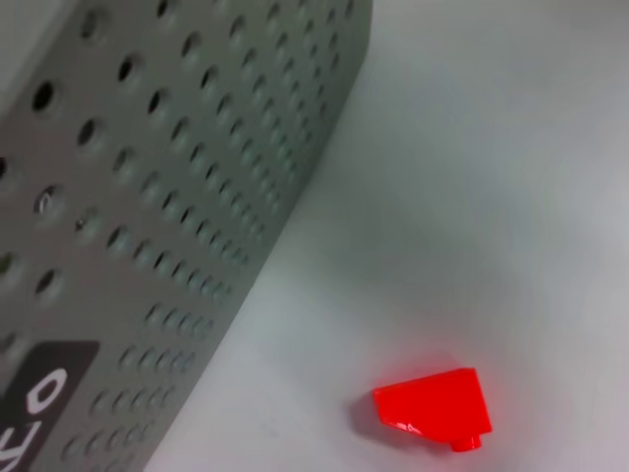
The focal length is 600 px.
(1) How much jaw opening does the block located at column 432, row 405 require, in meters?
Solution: 0.019 m.
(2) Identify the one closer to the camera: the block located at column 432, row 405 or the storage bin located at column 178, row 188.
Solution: The storage bin.
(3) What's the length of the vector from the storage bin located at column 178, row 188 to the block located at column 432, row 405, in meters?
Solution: 0.110 m.
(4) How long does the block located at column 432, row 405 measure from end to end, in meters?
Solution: 0.029 m.
